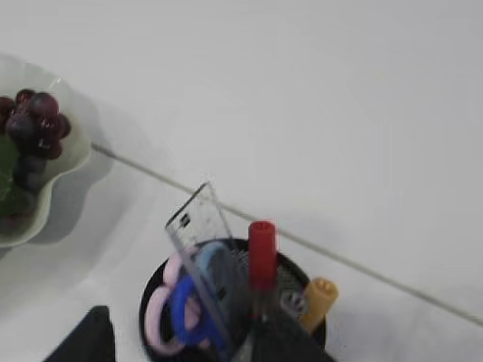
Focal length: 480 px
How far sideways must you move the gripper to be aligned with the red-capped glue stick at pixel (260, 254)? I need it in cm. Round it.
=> right: 3
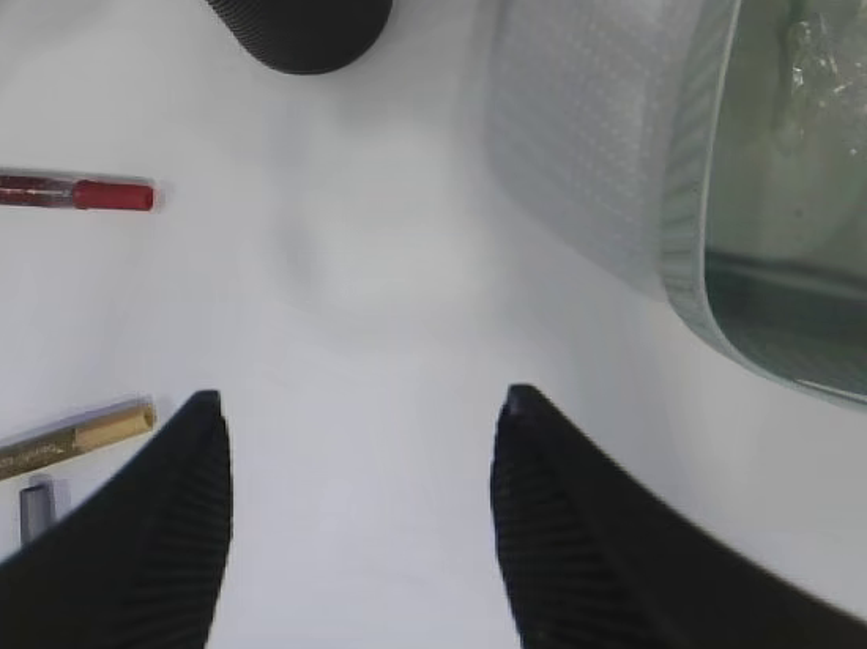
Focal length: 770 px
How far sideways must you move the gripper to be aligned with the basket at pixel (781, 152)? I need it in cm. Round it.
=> right: 18
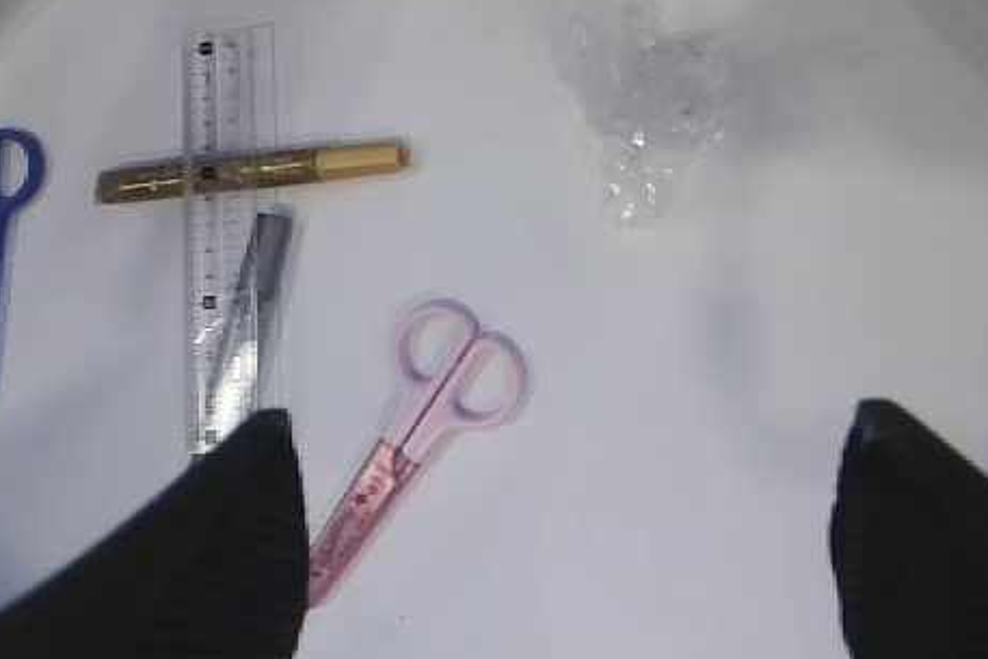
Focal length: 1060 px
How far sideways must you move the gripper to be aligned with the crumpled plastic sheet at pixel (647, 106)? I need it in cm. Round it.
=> right: 4
